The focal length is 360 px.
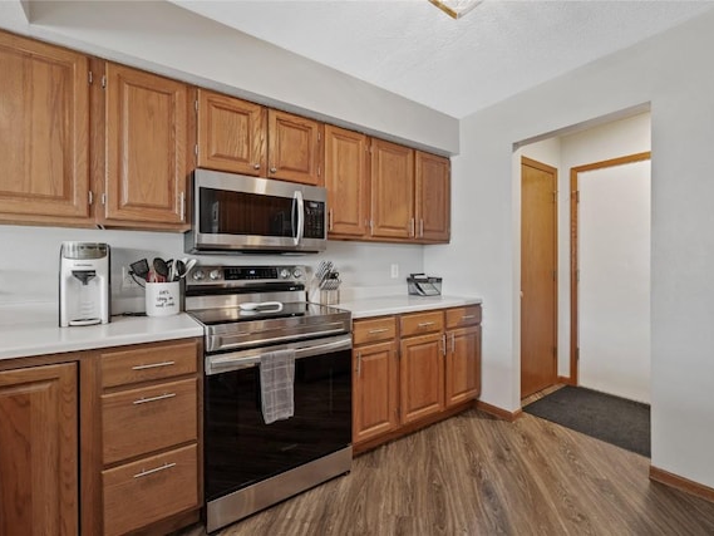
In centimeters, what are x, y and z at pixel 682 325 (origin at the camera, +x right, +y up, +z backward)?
(172, -31, -188)

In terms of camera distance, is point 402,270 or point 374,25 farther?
point 402,270

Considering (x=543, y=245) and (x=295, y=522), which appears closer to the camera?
(x=295, y=522)

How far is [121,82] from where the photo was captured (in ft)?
5.65

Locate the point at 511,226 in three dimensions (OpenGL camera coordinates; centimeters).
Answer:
(117, 31, -269)

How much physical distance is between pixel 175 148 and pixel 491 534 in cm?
241

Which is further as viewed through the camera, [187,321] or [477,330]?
[477,330]

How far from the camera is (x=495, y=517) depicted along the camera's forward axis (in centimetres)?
170

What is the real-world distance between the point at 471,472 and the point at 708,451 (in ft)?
3.85

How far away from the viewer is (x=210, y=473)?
5.30 ft

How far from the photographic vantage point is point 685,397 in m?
1.87

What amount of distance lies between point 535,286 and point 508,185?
1.10 m

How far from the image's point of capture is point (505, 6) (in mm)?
1743

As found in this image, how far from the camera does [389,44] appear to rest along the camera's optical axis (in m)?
2.05

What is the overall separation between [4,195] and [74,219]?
0.25 m

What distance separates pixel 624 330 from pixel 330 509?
2.93 meters

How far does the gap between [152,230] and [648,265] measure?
3.76m

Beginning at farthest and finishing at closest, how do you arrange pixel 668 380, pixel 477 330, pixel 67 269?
1. pixel 477 330
2. pixel 668 380
3. pixel 67 269

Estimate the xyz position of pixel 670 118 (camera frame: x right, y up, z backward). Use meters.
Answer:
(1.70, 0.81, -1.93)

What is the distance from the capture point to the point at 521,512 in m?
1.73

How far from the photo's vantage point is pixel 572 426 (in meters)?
2.62

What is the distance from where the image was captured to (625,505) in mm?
1775

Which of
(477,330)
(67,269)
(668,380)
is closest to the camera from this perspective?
(67,269)
